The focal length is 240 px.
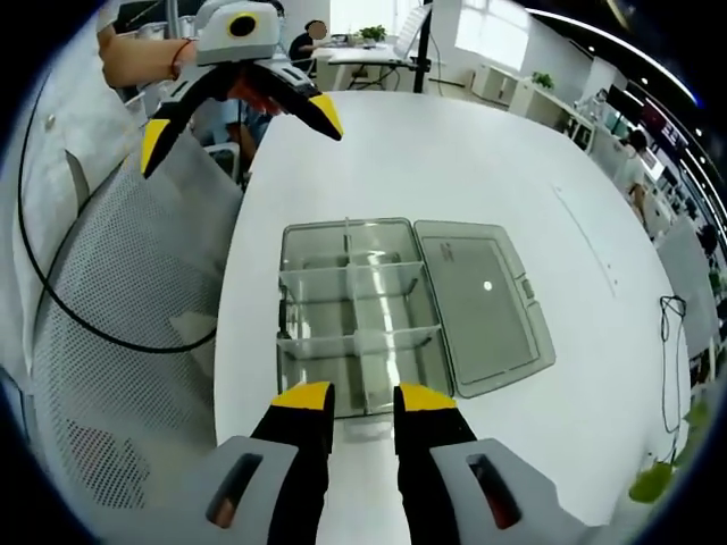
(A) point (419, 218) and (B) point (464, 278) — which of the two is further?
(A) point (419, 218)

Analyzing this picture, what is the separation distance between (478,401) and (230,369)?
221 millimetres

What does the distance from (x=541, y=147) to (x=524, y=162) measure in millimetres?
226

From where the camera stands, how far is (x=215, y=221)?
246mm

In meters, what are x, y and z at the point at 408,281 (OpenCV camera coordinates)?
(0.038, 0.003, 0.203)

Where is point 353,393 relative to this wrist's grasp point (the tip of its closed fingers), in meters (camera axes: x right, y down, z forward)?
(-0.012, 0.030, 0.050)

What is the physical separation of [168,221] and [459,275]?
0.963 ft

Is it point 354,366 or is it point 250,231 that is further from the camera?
point 250,231

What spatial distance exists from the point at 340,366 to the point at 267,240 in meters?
0.16

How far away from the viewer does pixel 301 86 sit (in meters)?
0.16

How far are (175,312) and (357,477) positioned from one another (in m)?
0.21

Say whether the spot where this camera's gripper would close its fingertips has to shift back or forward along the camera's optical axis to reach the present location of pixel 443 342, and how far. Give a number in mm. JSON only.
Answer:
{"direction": "forward", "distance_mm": 33}

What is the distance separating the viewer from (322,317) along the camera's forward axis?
0.21 meters

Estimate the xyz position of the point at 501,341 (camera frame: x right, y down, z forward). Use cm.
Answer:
(12.0, 5.5, 18.0)

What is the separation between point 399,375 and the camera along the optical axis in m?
0.18

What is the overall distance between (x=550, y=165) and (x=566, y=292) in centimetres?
41.0

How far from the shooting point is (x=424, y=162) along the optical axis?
0.34m

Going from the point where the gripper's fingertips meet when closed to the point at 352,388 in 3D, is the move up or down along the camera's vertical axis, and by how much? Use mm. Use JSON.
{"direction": "down", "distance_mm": 27}

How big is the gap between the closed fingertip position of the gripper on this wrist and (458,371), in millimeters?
76

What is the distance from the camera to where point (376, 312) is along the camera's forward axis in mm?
213

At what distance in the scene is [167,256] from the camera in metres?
0.18

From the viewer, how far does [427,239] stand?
8.75 inches

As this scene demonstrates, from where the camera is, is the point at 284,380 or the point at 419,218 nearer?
the point at 284,380

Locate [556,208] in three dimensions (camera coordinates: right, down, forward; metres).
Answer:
(0.349, -0.127, 0.321)

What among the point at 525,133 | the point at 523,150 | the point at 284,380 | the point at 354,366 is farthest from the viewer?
the point at 525,133

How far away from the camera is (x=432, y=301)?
0.18 m

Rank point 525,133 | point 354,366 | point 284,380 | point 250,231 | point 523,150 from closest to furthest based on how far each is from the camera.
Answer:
point 284,380 < point 354,366 < point 250,231 < point 523,150 < point 525,133
